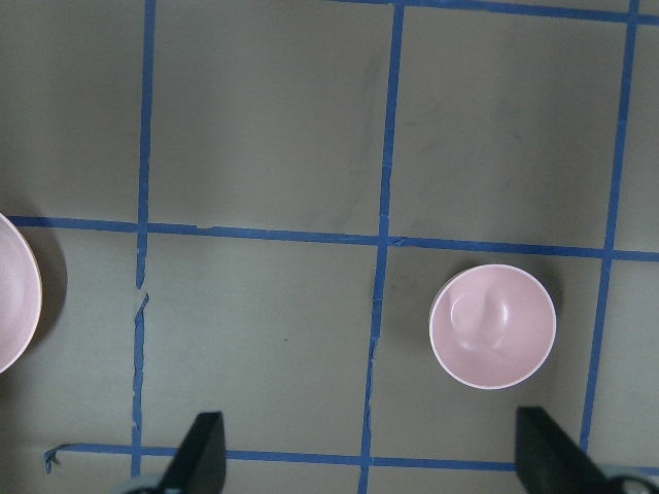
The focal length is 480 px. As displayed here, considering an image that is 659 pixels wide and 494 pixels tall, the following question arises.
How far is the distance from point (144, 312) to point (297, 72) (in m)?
0.29

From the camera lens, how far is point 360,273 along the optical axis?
494mm

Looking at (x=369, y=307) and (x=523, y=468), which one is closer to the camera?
(x=523, y=468)

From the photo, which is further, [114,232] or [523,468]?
[114,232]

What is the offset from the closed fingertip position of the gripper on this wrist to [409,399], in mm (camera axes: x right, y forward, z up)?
(71, 349, -103)

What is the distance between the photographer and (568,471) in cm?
11.3

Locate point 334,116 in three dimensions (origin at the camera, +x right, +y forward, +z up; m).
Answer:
(0.003, 0.477, 0.132)

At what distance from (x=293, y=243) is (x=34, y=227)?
0.858 feet

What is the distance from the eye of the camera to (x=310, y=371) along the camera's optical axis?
1.648 ft

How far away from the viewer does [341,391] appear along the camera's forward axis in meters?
0.51

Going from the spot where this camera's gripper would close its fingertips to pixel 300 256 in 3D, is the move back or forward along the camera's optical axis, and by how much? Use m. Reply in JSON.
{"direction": "forward", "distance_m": 0.330}

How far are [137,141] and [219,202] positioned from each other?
0.10m

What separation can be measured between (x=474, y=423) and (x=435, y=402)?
0.05 metres

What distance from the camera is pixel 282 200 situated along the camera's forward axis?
1.588ft

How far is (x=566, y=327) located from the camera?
50.6 cm

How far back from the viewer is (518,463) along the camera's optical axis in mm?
146

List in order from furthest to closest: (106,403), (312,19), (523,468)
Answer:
(106,403) → (312,19) → (523,468)

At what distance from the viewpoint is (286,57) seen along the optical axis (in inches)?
18.51

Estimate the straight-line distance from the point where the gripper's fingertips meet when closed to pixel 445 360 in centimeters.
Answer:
33.0

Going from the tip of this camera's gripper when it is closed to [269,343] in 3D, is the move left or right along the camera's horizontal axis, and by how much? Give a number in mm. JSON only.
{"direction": "left", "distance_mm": 76}

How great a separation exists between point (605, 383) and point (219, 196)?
17.90 inches

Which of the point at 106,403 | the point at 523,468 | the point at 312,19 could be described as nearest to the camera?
the point at 523,468

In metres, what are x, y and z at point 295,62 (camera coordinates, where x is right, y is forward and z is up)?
(-0.035, 0.471, 0.184)

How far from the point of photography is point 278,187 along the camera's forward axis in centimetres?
48.3

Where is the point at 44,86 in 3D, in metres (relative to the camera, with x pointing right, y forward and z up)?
(-0.281, 0.467, 0.159)

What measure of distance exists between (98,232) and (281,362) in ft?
0.75
